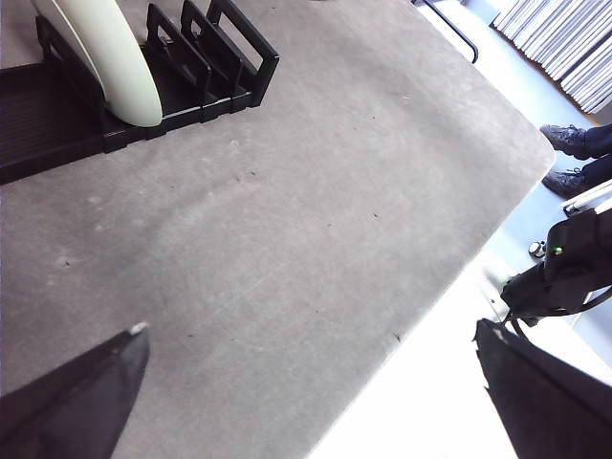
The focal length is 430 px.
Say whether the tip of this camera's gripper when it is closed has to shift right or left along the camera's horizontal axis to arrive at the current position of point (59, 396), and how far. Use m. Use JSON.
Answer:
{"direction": "left", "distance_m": 0.051}

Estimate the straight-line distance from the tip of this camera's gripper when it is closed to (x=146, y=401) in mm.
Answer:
278

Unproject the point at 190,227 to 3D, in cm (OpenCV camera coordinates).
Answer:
(-12.3, -0.3, 43.6)

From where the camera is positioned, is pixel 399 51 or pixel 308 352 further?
pixel 399 51

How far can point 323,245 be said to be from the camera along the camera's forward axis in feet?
1.625

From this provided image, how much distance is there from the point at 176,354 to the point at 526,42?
359.9 cm

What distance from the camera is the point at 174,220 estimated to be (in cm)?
43.3

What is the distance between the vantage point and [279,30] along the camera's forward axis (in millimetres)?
684

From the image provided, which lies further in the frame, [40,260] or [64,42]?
[64,42]

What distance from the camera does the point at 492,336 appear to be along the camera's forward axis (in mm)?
109

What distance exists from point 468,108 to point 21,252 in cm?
73.5

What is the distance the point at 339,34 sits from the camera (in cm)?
75.3

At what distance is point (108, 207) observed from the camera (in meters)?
0.412

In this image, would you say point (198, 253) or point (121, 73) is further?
point (198, 253)

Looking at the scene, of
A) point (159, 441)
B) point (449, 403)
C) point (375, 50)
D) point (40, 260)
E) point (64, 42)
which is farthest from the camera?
point (375, 50)

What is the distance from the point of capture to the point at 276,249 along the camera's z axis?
0.465 meters

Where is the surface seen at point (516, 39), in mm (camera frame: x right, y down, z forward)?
(1511, -1418, 3241)

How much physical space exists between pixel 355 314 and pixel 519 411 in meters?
0.370

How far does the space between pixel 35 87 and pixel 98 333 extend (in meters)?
0.265

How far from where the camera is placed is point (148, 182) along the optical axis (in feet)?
1.460

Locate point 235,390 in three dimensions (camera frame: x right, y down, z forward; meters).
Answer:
(-0.067, 0.138, 0.375)

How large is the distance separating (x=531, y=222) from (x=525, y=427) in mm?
2378

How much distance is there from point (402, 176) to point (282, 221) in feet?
0.732

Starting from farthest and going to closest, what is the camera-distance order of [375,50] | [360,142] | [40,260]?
1. [375,50]
2. [360,142]
3. [40,260]

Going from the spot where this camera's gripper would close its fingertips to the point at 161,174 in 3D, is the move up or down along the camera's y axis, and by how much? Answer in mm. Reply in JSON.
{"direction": "up", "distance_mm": 88}

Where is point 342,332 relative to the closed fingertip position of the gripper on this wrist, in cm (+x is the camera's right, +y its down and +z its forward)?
(2.9, 7.6, 32.5)

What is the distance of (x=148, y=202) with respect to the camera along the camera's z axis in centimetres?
43.3
